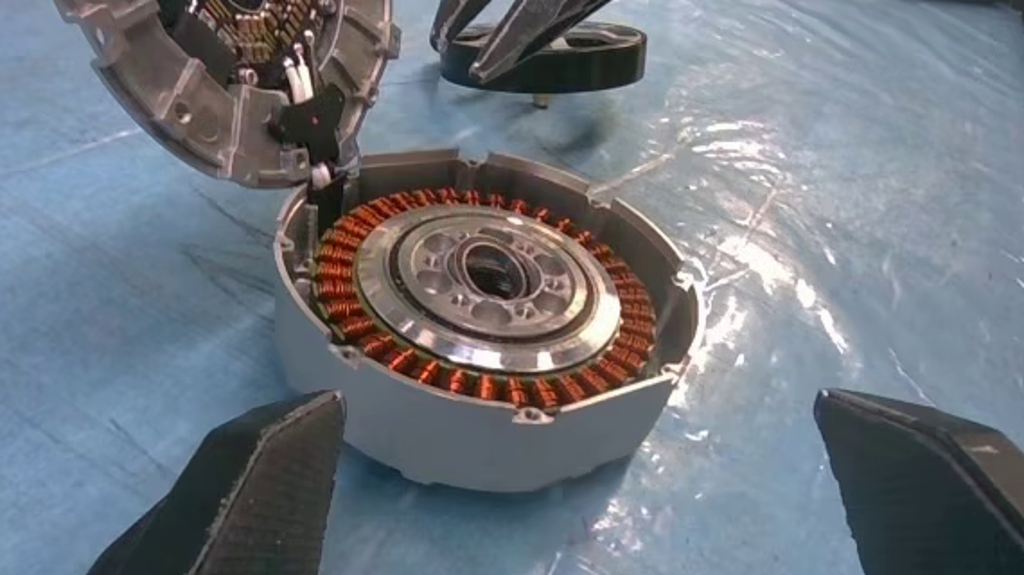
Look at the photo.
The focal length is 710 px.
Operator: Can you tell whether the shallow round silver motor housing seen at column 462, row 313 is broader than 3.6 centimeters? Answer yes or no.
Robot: yes
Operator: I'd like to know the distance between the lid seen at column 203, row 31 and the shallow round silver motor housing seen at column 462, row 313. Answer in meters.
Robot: Looks like 0.069 meters.
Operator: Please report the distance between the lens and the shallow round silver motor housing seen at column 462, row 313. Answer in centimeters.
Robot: Roughly 14.3 centimeters.
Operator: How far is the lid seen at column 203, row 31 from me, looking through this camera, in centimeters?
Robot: That's 12.6 centimeters.
